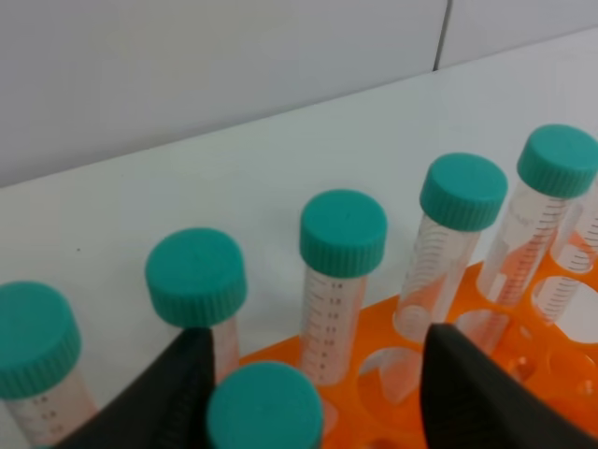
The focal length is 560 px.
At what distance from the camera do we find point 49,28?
1.055 ft

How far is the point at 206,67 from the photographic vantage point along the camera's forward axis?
38.6cm

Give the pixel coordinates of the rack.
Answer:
(276, 351)

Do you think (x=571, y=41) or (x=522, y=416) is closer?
(x=522, y=416)

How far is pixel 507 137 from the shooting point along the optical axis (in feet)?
1.431

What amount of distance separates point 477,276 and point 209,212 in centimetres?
18.8

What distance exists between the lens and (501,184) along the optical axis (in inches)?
6.45

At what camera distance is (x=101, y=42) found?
13.44 inches

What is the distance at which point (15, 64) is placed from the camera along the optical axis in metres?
0.326

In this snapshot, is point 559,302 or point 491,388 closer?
point 491,388

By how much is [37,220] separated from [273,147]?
0.163 metres

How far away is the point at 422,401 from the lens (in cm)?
12.4

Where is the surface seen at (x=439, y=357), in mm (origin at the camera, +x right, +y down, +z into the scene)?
(26, 25, 109)

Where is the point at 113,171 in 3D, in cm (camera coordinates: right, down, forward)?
(-12.7, -3.8, 37.9)

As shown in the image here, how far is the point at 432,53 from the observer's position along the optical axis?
1.599 feet

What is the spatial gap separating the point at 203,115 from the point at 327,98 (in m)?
0.107

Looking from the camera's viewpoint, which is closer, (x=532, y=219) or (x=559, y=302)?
(x=532, y=219)

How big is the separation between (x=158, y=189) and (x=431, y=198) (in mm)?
244
